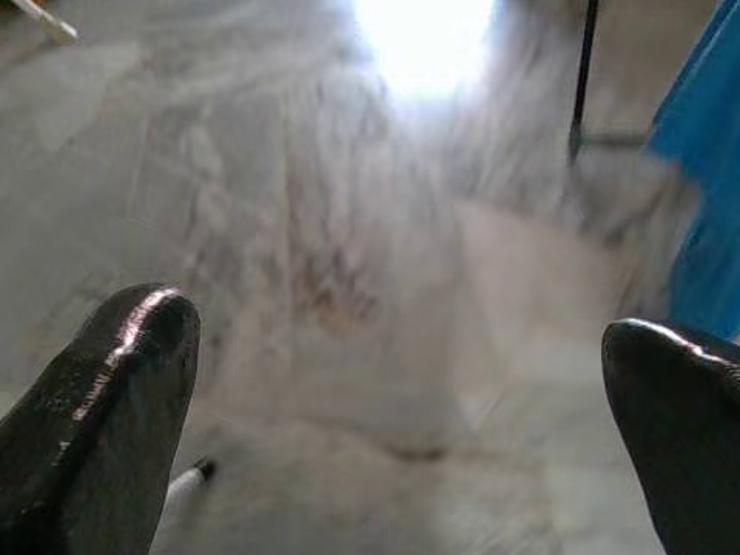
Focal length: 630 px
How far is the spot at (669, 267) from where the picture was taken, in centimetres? 105
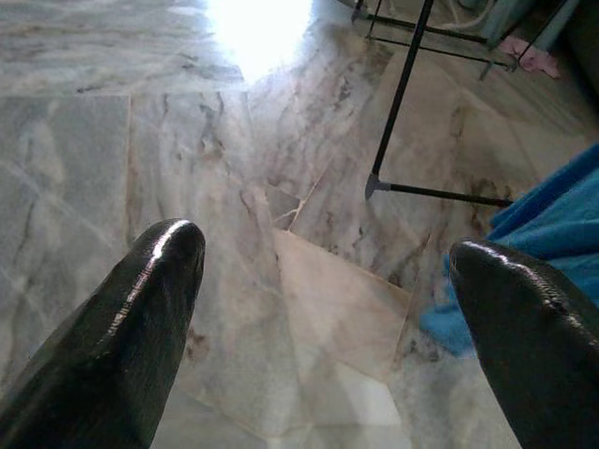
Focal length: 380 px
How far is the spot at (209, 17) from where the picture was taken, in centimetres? 125
